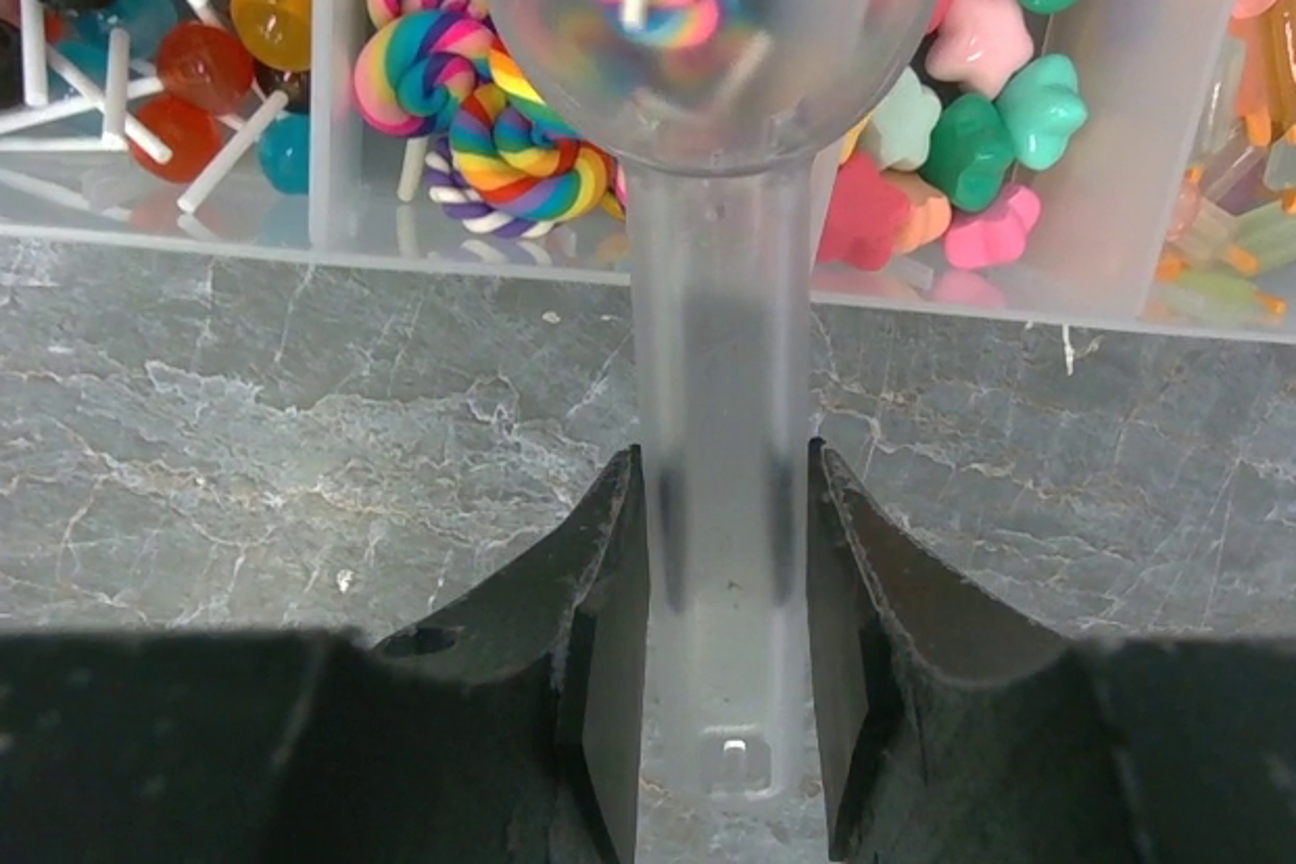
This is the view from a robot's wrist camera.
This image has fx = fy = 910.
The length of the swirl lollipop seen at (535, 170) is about 2.7 cm.
